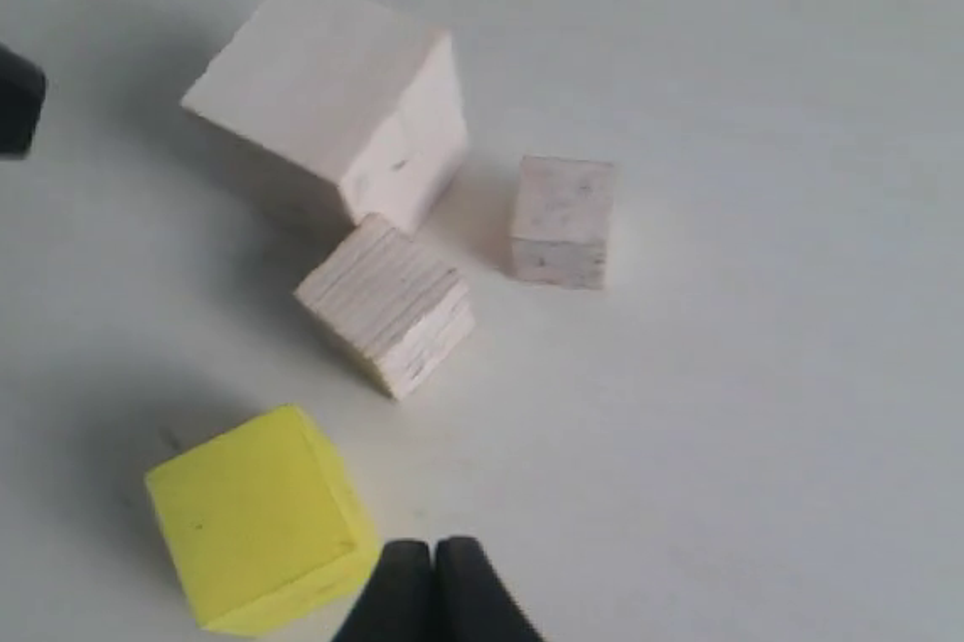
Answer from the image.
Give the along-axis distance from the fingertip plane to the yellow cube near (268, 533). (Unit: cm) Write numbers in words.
fifteen centimetres
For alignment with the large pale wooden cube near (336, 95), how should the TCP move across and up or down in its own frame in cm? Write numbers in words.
three centimetres left / six centimetres up
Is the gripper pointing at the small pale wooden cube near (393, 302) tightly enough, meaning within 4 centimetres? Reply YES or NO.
YES
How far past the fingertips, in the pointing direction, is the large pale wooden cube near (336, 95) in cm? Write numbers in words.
twenty-four centimetres
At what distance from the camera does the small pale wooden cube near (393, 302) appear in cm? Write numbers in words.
thirty-two centimetres
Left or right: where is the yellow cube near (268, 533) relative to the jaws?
left
